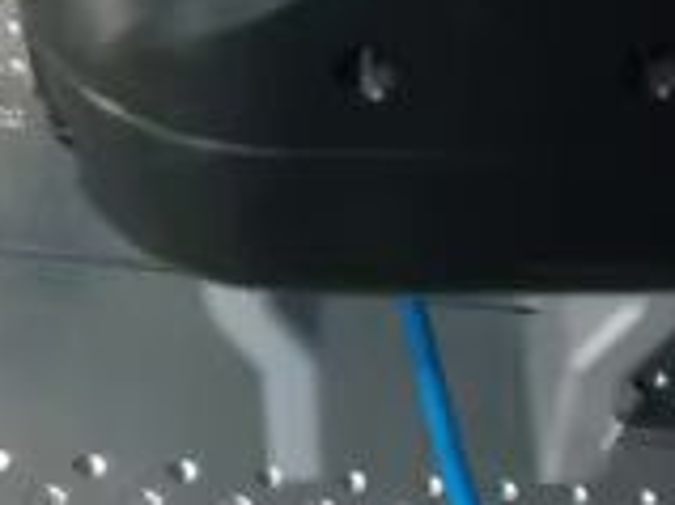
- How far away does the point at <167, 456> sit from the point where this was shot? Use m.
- 0.278 meters from the camera.
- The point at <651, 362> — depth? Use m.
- 0.361 meters from the camera.
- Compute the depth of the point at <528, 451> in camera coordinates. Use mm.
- Roughly 319 millimeters from the viewpoint.
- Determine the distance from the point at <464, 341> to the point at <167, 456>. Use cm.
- Just about 10.0 centimeters.
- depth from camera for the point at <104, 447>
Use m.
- 0.273 meters or so.
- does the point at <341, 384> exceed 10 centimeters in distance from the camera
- Yes
